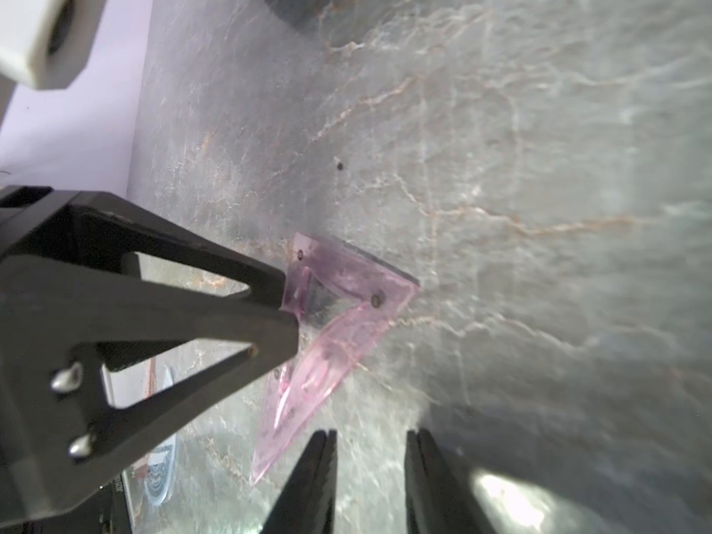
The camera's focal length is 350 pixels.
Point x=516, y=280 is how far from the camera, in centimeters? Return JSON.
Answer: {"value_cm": 8.5}
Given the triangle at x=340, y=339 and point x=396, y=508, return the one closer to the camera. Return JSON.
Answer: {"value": "point x=396, y=508"}
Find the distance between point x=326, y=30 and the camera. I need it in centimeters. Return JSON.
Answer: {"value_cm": 15.5}
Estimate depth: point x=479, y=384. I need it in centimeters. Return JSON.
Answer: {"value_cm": 9.1}
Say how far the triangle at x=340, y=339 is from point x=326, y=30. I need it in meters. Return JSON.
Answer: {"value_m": 0.126}
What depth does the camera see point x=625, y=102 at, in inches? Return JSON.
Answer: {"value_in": 2.7}
